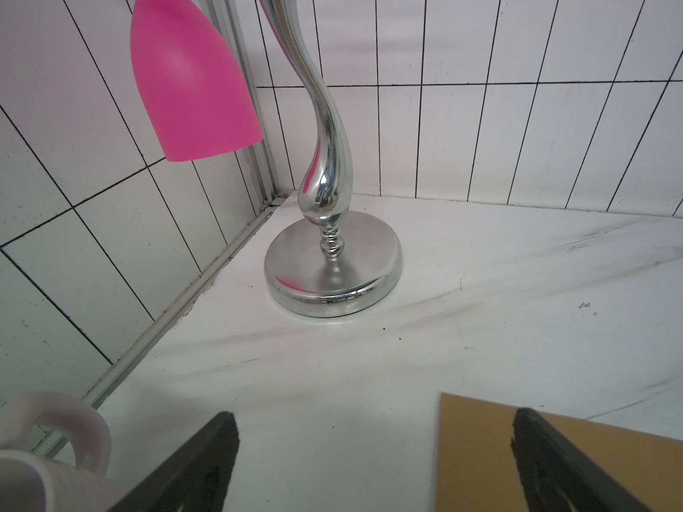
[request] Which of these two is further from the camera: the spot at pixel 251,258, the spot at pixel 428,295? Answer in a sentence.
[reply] Of the pair the spot at pixel 251,258 and the spot at pixel 428,295, the one farther out is the spot at pixel 251,258.
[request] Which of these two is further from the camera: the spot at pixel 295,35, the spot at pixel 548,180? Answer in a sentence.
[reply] Of the pair the spot at pixel 295,35 and the spot at pixel 548,180, the one farther out is the spot at pixel 548,180.
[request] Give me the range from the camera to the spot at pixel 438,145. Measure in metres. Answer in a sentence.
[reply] Relative to the camera, the spot at pixel 438,145 sits at a depth of 0.401 m.
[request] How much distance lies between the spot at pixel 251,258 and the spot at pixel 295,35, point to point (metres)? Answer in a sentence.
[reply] The vector from the spot at pixel 251,258 to the spot at pixel 295,35 has a length of 0.212 m.
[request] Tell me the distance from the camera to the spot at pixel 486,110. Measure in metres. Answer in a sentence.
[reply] The spot at pixel 486,110 is at a depth of 0.359 m.
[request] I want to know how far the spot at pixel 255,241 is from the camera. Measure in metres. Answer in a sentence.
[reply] The spot at pixel 255,241 sits 0.368 m from the camera.
